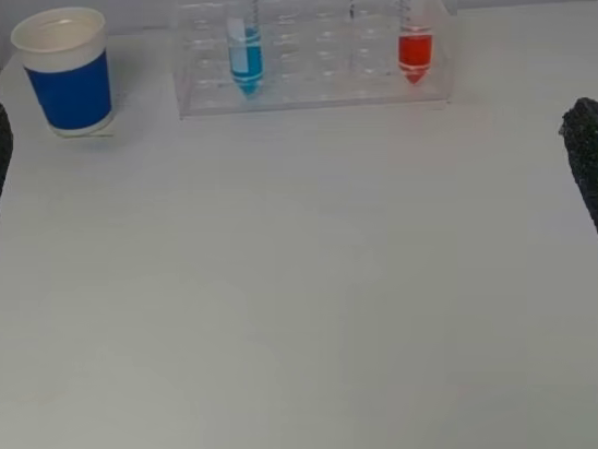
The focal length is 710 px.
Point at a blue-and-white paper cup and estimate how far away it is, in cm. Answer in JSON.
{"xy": [64, 70], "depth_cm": 57.5}
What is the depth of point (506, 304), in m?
0.436
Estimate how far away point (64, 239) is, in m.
0.522
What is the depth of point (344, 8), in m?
0.747
